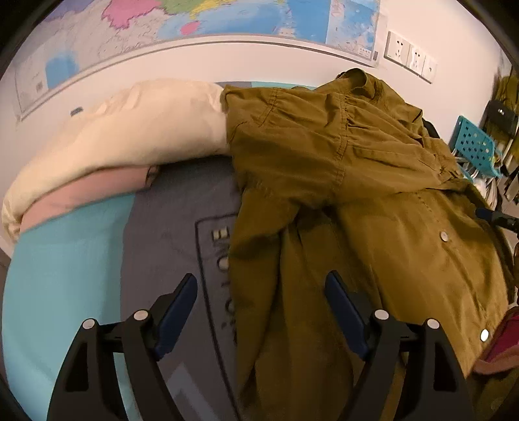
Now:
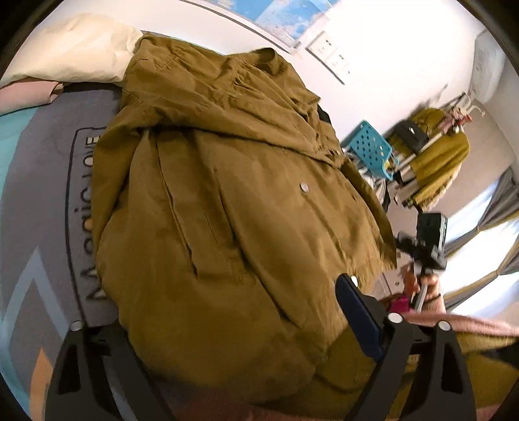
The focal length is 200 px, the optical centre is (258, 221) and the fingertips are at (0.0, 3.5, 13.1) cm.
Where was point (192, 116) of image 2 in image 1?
[331, 195]
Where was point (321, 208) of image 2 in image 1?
[461, 258]
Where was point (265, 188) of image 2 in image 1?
[413, 256]
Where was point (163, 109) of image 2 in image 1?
[298, 196]
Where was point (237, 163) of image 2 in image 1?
[386, 236]
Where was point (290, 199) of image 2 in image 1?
[435, 258]
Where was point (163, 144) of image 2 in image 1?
[307, 236]
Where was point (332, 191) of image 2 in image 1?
[464, 227]
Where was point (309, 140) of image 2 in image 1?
[433, 169]
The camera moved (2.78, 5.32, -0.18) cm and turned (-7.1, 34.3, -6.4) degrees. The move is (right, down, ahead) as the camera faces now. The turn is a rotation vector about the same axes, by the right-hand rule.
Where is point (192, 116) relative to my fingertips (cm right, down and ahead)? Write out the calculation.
Match in image 1: (331, 195)
Lens distortion: too large to triangulate
Depth ≈ 15.5 cm
Right of the camera ≈ -5.9 cm
Down from the camera ≈ -9.5 cm
Offset = (right, down, depth) - fingertips = (-5.9, -9.5, 15.5) - (0.0, 3.5, 13.1) = (-5.9, -13.0, 2.4) cm
Between the fingers? no
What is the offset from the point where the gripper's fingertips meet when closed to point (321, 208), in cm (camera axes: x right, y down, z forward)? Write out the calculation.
Match in image 1: (461, 258)
Lens distortion: too large to triangulate
Depth ≈ 23.0 cm
Right of the camera ≈ 7.6 cm
Down from the camera ≈ -1.6 cm
Offset = (right, down, depth) - fingertips = (7.6, -1.6, 23.0) - (0.0, 3.5, 13.1) = (7.6, -5.1, 9.9) cm
Between the fingers? no
